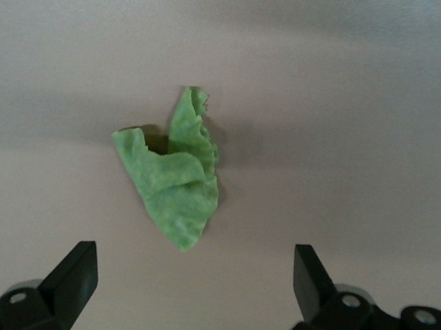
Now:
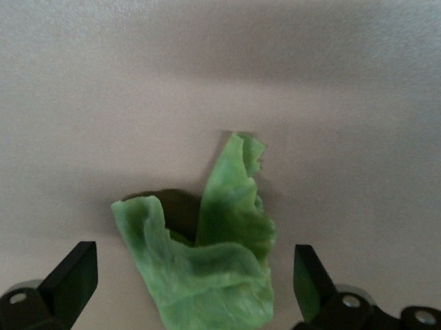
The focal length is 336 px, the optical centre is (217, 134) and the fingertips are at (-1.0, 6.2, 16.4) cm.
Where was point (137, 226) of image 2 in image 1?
[127, 146]
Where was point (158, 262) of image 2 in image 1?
[142, 169]
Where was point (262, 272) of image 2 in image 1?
[208, 176]
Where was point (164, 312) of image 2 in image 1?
[147, 203]
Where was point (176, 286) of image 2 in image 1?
[154, 183]
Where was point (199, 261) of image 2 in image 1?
[166, 166]
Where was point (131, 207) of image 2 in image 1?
[123, 135]
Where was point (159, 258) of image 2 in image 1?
[142, 166]
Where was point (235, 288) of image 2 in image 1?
[192, 187]
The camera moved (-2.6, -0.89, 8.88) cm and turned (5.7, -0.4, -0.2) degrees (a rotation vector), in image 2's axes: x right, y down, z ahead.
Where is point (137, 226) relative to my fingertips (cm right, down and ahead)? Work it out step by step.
Match in image 1: (127, 146)
Lens distortion: small
Corrected for the turn = (127, 146) rotated by (-5.7, 0.4, 0.2) degrees = (129, 179)
Parallax in y = 179 - 226 = -47 px
Pixels from centre = 179 - 134 = 45 px
Depth = (focal length · move down - pixels from centre · move ahead) / parallax = (336 · (-0.89) - 45 · 8.88) / (-47) = (-299.04 - 399.6) / (-47) = -698.64 / (-47) = 14.9 cm
Right of the camera = (x - centre x) · depth / focal length = (137 - 217) · 14.9 / 336 = -3.5 cm
Down from the camera = (y - centre y) · depth / focal length = (226 - 134) · 14.9 / 336 = 4.1 cm
From the fingertips = (right, down, depth) - fingertips = (-3.5, 4.1, 14.9) - (-1.0, 6.2, 16.4) = (-2.5, -2.1, -1.5) cm
Between the fingers? no
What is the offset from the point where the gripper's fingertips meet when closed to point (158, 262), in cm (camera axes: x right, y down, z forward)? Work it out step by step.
Match in image 1: (142, 169)
Lens distortion: small
Corrected for the turn = (142, 169) rotated by (-5.7, 0.4, 0.2) degrees = (143, 203)
Parallax in y = 203 - 262 = -59 px
Pixels from centre = 203 - 134 = 69 px
Depth = (focal length · move down - pixels from centre · move ahead) / parallax = (336 · (-0.89) - 69 · 8.88) / (-59) = (-299.04 - 612.72) / (-59) = -911.76 / (-59) = 15.5 cm
Right of the camera = (x - centre x) · depth / focal length = (158 - 217) · 15.5 / 336 = -2.7 cm
Down from the camera = (y - centre y) · depth / focal length = (262 - 134) · 15.5 / 336 = 5.9 cm
From the fingertips = (right, down, depth) - fingertips = (-2.7, 5.9, 15.5) - (-1.0, 6.2, 16.4) = (-1.7, -0.3, -0.9) cm
Between the fingers? yes
